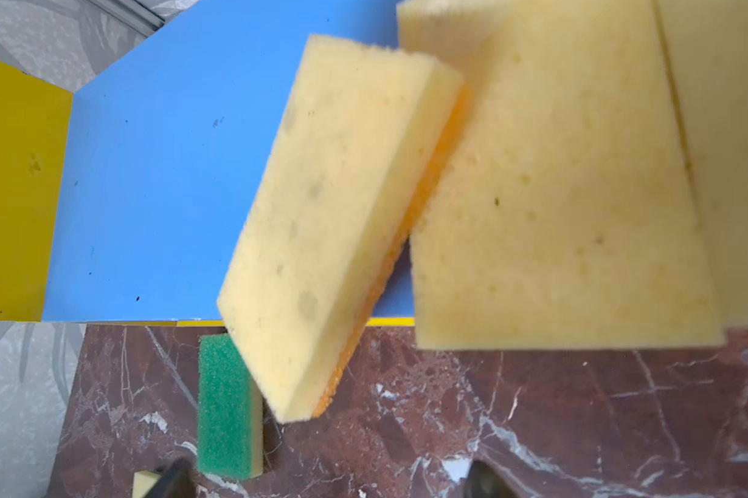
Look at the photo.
Sideways, where's the orange-faced sponge at x=335, y=217 compared to the fingertips?
Answer: 0.006m right
Need the vertical delta between the gripper's pointing axis and the orange-faced sponge at x=335, y=217 in end-effector coordinates.
[a] 0.036m up
[b] 0.036m down
Answer: [a] 0.036m up
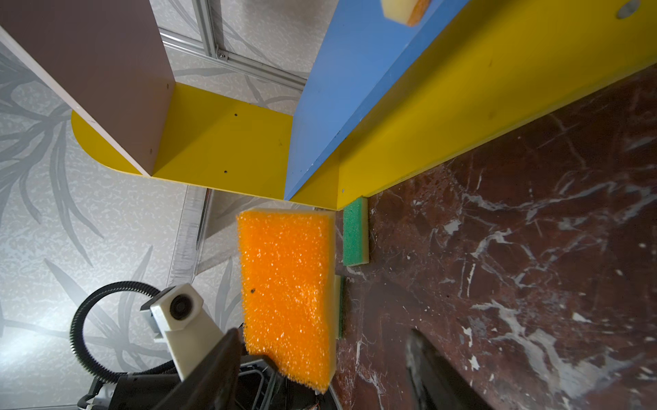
Sideways, where's the orange-faced sponge at x=287, y=295 compared to the fingertips?
[a] 0.020m right
[b] 0.020m left
Answer: [b] 0.020m left
